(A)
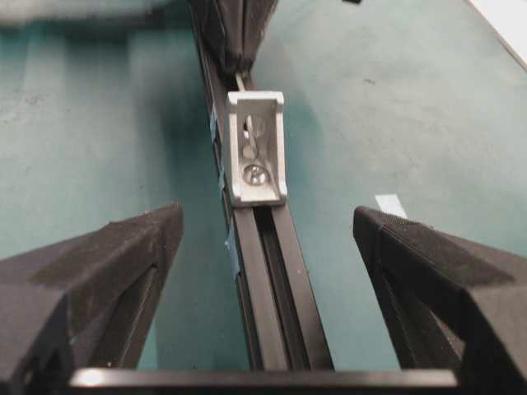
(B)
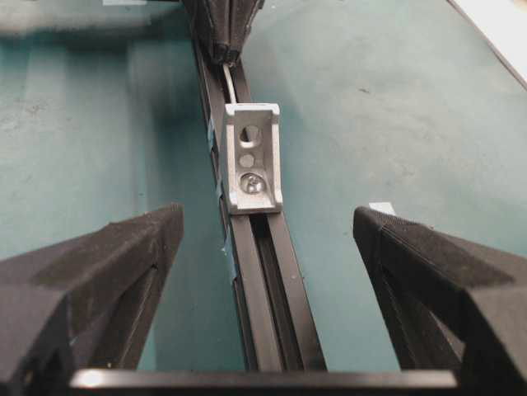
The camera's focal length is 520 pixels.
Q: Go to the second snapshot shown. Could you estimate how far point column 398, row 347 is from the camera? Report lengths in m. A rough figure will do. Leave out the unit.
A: 0.13
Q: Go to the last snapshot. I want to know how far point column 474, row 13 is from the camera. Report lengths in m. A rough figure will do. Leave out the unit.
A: 0.40
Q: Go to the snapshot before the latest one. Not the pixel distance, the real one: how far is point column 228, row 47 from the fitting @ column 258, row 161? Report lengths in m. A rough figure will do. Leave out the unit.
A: 0.06
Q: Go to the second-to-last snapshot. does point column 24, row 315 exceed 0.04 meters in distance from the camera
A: Yes.
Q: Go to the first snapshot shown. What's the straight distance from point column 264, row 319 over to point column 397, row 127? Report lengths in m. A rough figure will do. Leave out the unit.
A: 0.16
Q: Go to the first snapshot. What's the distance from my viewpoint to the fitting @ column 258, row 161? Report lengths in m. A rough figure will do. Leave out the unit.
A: 0.19
